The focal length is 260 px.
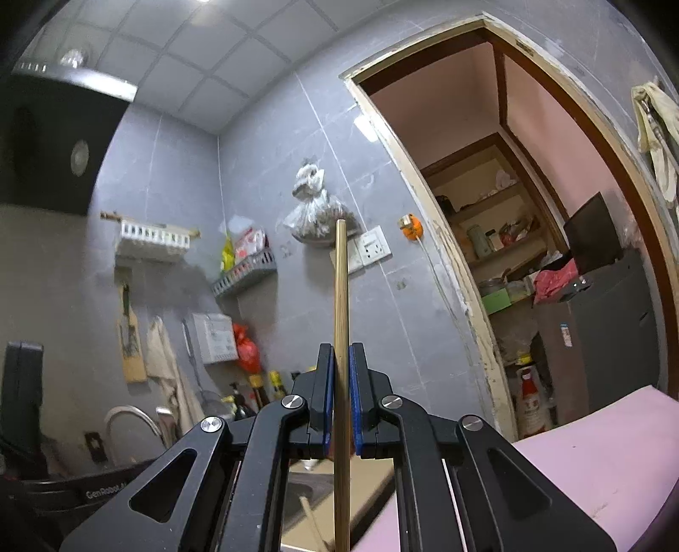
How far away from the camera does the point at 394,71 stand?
2.619 ft

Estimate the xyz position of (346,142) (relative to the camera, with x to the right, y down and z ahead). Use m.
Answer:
(0.031, -0.469, 0.783)

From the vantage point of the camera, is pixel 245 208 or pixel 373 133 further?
pixel 245 208

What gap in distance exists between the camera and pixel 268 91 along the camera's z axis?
3.462 feet

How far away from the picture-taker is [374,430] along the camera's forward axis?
0.072 metres

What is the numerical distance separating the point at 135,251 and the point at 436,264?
87.5 cm

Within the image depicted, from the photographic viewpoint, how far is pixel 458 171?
1.822 m

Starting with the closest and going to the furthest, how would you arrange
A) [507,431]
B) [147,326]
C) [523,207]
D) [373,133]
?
[507,431]
[147,326]
[373,133]
[523,207]

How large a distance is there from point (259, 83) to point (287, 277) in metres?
1.043

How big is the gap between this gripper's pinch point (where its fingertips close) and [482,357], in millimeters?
571

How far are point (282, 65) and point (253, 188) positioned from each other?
2.288 feet

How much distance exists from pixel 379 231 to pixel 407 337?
29.2cm

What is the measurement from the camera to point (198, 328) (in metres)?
0.762

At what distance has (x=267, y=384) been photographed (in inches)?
33.24

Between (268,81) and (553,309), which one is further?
(268,81)

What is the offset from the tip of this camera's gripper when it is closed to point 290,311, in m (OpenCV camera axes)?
(-0.154, 0.056, 0.713)

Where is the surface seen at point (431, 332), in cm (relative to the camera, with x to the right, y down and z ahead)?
(23.7, 12.1, 61.4)

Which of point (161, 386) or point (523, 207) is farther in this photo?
point (523, 207)

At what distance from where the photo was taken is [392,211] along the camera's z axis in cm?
68.9

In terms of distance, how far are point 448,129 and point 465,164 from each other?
1.111ft

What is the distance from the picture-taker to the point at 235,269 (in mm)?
831

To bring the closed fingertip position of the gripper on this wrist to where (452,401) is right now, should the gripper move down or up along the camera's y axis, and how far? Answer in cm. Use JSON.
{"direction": "down", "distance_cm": 26.0}

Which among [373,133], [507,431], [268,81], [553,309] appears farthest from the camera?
[268,81]

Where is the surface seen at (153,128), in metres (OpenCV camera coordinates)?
(-0.870, -0.738, 0.847)

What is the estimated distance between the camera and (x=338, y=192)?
0.780m

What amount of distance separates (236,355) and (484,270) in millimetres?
1687

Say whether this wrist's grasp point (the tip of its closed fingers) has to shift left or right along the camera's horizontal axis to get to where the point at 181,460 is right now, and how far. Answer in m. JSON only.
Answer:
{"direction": "left", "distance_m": 0.043}
